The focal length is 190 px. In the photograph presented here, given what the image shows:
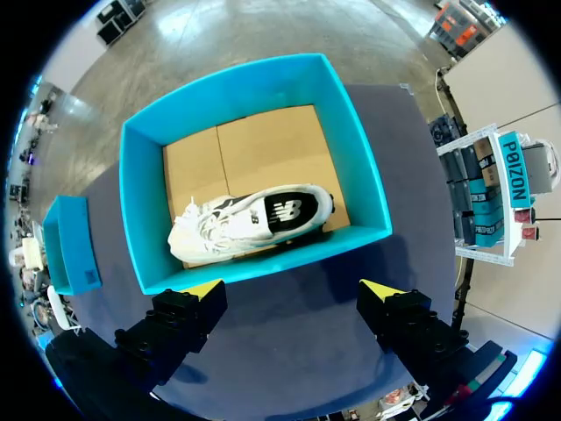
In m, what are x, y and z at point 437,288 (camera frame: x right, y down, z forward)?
(0.396, 0.200, 0.359)

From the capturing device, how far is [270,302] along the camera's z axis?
0.342 meters

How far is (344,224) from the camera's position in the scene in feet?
1.131

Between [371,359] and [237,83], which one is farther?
[371,359]

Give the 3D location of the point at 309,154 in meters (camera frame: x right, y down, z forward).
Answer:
(0.033, -0.118, 0.345)

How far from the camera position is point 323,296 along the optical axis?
13.65 inches

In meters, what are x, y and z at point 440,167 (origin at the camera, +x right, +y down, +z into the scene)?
(0.393, -0.127, 0.364)

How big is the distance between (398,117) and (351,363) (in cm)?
64.2

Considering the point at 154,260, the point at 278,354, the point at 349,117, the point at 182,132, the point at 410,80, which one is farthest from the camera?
the point at 410,80

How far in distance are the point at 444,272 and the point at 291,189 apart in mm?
473

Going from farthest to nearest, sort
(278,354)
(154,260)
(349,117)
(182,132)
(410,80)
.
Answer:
(410,80)
(278,354)
(182,132)
(154,260)
(349,117)

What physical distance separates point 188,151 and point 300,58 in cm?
28.4

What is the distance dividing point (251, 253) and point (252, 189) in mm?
119

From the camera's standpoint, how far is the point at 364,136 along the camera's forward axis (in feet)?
0.695

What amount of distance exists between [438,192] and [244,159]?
47.1 cm

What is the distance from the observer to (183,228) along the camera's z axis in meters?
0.254

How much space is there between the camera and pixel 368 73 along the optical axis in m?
1.107

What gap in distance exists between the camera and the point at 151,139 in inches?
11.02

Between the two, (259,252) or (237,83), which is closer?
(237,83)

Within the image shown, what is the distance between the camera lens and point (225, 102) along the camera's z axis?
0.896ft

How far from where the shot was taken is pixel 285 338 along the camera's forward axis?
34.2 cm

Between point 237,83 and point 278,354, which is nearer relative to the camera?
point 237,83

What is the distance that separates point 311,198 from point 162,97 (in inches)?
11.91
